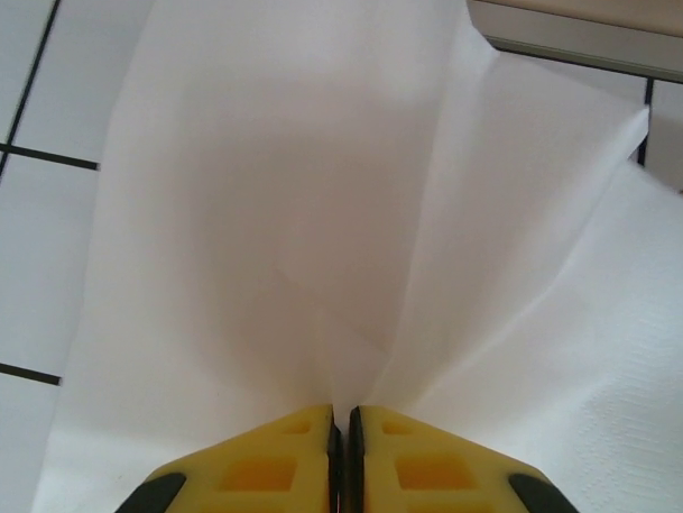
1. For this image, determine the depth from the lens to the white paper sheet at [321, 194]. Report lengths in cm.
19.6
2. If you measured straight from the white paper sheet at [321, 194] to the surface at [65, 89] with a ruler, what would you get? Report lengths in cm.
14.2
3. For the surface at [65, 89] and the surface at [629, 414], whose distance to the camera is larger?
surface at [65, 89]
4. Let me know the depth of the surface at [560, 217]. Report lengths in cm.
19.2
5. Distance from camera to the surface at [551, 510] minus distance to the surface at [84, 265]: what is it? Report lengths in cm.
-14.8
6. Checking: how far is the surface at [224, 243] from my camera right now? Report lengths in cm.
19.5
